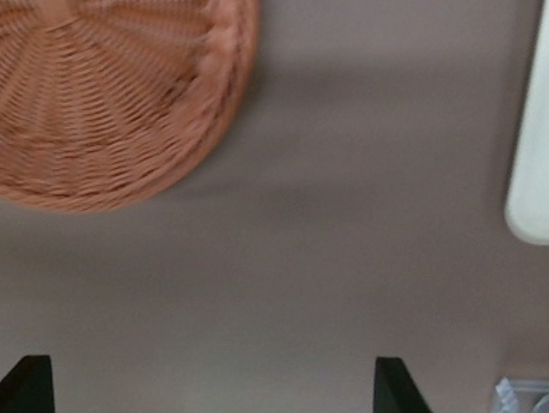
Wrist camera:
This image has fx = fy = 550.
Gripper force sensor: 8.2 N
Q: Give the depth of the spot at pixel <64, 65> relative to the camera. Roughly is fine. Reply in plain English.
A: The spot at pixel <64, 65> has a depth from the camera of 16 in.
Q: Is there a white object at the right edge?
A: Yes, part of a white object is visible at the right edge.
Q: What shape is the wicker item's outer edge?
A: Round
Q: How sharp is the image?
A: Soft and slightly blurry
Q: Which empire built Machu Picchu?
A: The Inca Empire built Machu Picchu.
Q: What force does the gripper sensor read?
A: The gripper force sensor reads 8.2 N.
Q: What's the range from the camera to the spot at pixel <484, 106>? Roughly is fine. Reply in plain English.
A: Relative to the camera, the spot at pixel <484, 106> sits at a depth of 16 in.
